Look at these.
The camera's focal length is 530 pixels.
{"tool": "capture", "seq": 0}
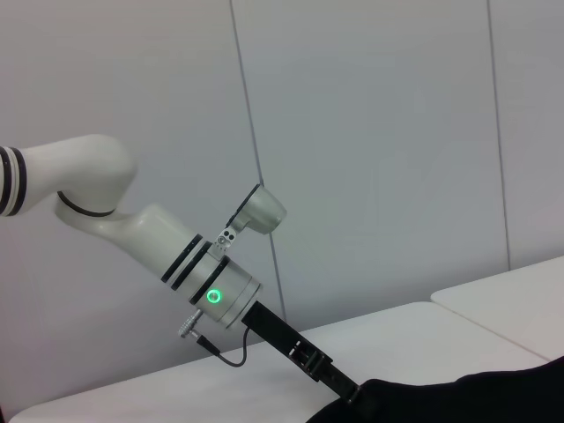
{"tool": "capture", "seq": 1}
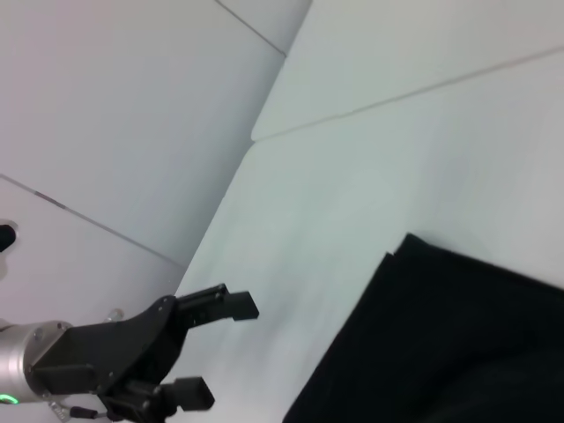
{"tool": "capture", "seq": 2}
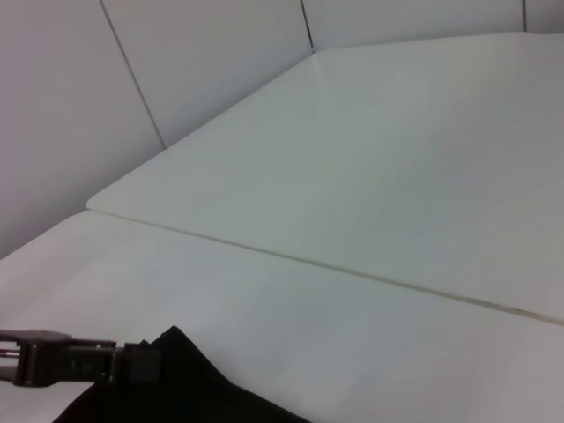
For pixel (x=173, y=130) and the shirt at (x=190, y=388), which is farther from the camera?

pixel (x=173, y=130)

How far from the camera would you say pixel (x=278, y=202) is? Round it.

around 59 cm

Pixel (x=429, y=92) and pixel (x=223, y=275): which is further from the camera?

pixel (x=429, y=92)

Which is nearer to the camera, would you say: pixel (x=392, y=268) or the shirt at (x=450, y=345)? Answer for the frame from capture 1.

the shirt at (x=450, y=345)

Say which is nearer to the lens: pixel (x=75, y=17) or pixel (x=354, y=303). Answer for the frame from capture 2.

pixel (x=354, y=303)

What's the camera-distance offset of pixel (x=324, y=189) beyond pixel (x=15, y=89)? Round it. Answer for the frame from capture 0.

around 13 cm

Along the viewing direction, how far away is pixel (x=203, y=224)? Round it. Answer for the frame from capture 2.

around 59 cm

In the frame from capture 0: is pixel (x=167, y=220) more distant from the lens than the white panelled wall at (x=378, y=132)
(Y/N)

N

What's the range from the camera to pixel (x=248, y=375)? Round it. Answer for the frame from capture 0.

around 67 cm

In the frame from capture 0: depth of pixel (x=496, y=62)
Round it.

around 84 cm

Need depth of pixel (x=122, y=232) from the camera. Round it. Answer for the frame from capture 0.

around 49 cm

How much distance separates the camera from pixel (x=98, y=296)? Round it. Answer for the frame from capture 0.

around 74 cm

